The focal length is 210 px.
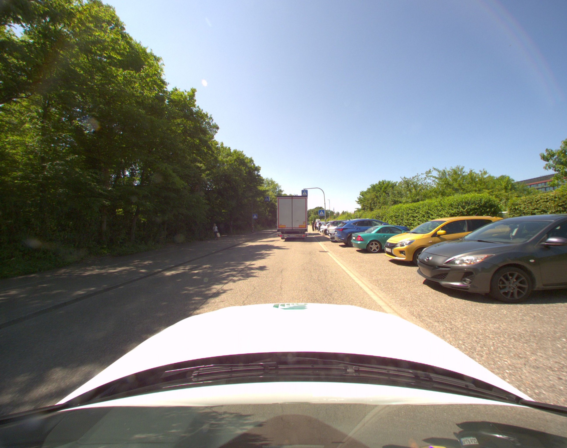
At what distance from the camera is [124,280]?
619 centimetres

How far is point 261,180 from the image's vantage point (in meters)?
31.6

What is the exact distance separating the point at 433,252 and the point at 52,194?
16.0 m

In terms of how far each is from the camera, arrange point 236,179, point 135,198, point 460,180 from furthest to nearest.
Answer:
point 236,179 → point 460,180 → point 135,198

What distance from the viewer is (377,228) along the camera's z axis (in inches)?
403

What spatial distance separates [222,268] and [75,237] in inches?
326

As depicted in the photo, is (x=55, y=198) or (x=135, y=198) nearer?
(x=55, y=198)

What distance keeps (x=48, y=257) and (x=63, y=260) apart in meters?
0.44

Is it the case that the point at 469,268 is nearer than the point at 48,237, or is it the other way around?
the point at 469,268

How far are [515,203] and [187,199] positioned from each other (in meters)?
18.7

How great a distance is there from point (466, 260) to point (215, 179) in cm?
2195

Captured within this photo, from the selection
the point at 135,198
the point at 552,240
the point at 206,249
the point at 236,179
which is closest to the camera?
the point at 552,240

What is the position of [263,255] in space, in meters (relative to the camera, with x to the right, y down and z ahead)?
(-1.13, 1.52, 9.93)

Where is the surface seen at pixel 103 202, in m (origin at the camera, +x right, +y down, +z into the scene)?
(-8.46, -0.95, 9.76)

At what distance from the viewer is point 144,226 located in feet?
48.8

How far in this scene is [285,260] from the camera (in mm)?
8704

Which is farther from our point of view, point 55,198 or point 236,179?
point 236,179

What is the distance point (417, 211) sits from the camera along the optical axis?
1442 centimetres

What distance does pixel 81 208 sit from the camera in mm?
9553

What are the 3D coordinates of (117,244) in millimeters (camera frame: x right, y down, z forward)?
(-9680, 1208, 12086)

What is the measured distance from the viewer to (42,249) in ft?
28.2

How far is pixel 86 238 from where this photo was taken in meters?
10.5

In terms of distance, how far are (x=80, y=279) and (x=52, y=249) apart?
4.58m
